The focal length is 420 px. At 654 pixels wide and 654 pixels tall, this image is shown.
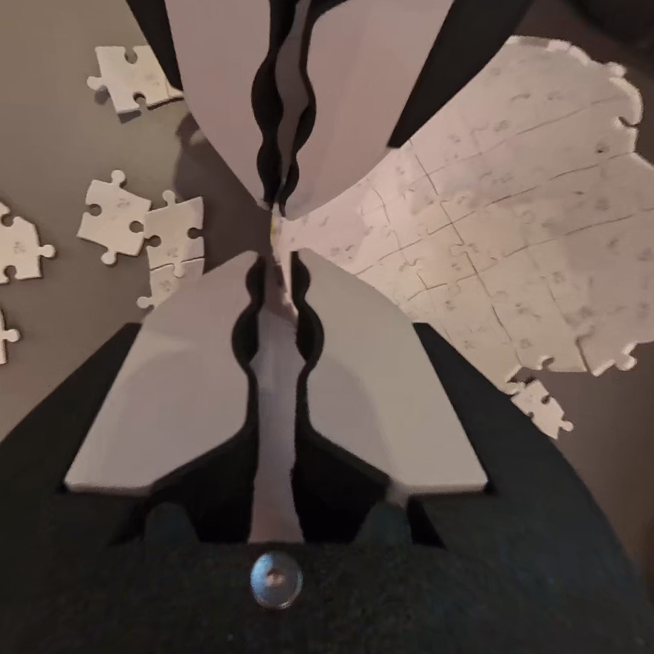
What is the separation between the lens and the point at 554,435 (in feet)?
0.88

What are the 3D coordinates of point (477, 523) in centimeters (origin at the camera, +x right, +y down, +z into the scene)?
(2.0, 2.6, 6.4)

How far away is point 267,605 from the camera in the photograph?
52mm

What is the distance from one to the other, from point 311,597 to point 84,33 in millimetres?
220

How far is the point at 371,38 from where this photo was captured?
8.6cm

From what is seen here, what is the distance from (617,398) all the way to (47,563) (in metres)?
0.31

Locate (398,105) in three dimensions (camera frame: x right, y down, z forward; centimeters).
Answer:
(1.7, -5.4, 9.9)

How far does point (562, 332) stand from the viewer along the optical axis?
0.582 feet

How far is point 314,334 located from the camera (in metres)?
0.10

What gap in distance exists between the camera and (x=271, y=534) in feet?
0.75

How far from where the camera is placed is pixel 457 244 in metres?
0.20

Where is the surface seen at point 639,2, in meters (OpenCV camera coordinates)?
(0.167, -0.177, 0.231)

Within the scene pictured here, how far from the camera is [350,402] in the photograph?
79 millimetres

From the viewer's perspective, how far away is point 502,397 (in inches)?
3.27

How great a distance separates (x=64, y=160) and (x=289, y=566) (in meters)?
0.19
